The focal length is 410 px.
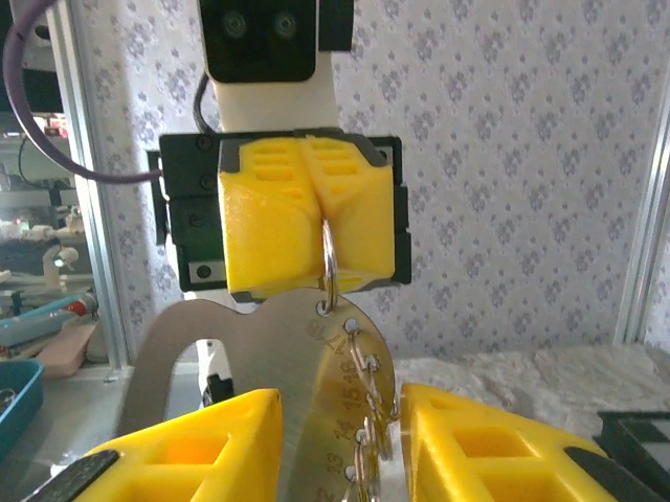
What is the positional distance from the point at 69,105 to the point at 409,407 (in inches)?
28.60

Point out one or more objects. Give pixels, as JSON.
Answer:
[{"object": "thin silvery keyring", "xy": [328, 261]}]

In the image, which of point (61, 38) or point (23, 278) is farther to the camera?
point (23, 278)

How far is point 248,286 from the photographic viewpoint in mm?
109

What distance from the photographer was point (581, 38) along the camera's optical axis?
2.296ft

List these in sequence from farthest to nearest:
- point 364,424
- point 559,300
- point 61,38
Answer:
point 559,300 → point 61,38 → point 364,424

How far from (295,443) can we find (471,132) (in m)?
0.718

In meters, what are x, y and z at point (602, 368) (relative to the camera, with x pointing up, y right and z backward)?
(-0.209, 0.474, -0.722)

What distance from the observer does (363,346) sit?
96 mm

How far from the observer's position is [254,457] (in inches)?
2.70

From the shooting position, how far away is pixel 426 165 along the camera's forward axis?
72.8 cm

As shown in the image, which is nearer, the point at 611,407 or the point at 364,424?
the point at 364,424

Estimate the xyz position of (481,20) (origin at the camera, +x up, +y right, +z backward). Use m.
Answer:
(0.386, 0.241, -0.675)

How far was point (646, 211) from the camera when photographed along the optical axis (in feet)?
2.591

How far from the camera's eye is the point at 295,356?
101 mm

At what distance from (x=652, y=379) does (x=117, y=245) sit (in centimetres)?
94.8

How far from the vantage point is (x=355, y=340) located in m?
0.096

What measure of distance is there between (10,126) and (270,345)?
866 millimetres
